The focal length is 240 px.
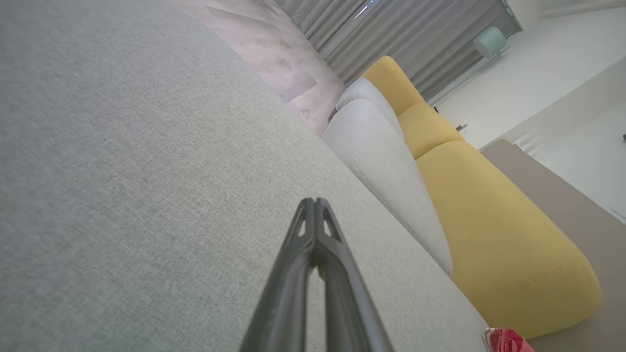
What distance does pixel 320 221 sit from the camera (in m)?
0.086

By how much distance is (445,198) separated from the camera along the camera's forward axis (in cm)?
113.0

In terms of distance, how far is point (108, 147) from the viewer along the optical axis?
147 mm

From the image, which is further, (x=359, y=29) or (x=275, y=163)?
(x=359, y=29)

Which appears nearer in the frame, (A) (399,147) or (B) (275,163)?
(B) (275,163)

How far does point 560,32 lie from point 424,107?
1.406m

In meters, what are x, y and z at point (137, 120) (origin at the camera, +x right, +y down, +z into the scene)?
(-0.129, -0.049, 0.173)

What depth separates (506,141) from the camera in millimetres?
1599

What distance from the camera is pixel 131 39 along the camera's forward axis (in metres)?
0.221

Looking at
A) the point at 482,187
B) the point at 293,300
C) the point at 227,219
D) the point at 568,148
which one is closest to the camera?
the point at 293,300

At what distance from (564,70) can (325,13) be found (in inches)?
102.24

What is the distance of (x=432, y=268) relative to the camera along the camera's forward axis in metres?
0.456

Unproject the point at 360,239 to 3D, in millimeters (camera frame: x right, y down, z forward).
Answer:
(60, 67, 302)

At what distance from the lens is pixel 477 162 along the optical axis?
1215 mm

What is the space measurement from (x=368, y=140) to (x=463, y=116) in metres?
1.948

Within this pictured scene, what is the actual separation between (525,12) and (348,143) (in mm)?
3506

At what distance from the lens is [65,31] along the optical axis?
173 millimetres

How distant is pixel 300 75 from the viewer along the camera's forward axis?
77.03 inches

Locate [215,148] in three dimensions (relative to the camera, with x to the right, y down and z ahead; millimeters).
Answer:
(-86, -34, 211)

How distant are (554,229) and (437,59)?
303.7cm

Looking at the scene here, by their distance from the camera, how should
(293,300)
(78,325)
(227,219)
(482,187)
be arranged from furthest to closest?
(482,187)
(227,219)
(78,325)
(293,300)

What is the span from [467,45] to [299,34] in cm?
210.4
